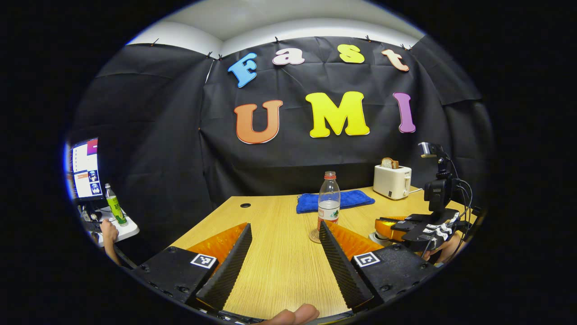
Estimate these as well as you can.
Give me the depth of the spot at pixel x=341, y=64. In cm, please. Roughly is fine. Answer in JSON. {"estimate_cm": 66}
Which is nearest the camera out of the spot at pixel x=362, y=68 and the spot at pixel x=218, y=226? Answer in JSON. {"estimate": "spot at pixel x=218, y=226"}
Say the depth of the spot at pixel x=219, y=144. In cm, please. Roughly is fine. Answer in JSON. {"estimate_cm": 75}
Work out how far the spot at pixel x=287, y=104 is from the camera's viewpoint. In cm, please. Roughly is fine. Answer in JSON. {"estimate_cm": 73}
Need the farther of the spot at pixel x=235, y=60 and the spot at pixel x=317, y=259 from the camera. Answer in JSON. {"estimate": "spot at pixel x=235, y=60"}
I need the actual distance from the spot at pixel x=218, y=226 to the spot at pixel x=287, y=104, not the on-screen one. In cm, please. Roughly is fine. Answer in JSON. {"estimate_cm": 75}
